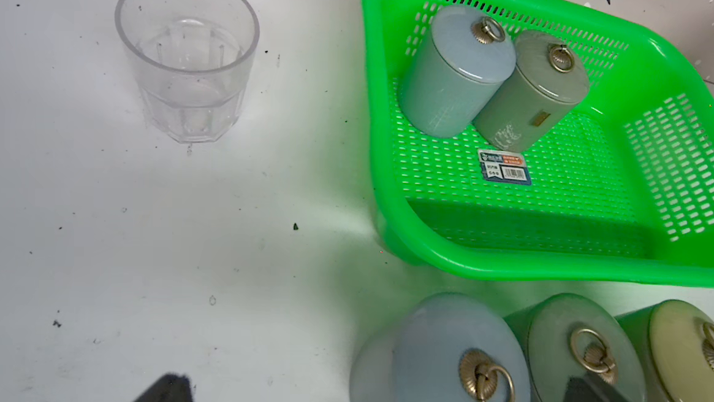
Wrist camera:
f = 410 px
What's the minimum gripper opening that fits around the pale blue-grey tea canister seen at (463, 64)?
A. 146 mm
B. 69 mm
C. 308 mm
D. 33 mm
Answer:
B
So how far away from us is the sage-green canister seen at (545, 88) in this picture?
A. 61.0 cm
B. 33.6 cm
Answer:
B
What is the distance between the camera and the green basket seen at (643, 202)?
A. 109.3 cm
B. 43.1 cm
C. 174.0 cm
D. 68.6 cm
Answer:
B
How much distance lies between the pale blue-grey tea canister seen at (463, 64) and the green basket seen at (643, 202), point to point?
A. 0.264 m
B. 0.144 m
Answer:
A
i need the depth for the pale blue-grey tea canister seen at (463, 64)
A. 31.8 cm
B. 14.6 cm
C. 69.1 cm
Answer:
A
